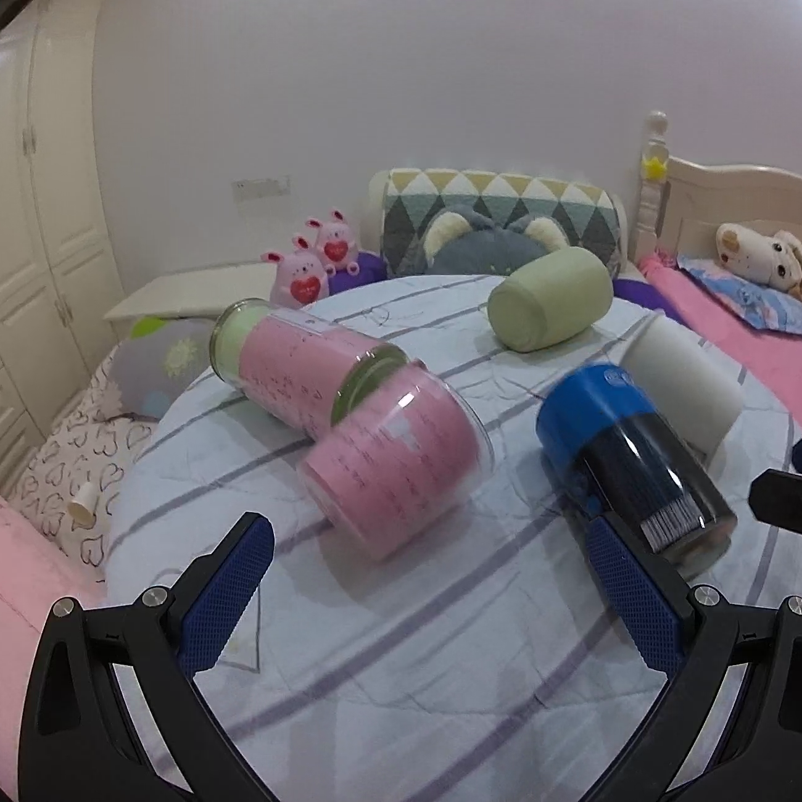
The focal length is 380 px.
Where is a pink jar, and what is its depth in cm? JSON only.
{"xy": [413, 449], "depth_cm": 14.9}
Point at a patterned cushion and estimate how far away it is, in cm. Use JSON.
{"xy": [417, 196], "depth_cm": 93.3}
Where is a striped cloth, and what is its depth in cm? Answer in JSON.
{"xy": [472, 667], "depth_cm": 12.5}
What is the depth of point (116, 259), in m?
1.314
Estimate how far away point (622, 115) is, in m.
0.798
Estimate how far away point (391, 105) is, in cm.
90.3
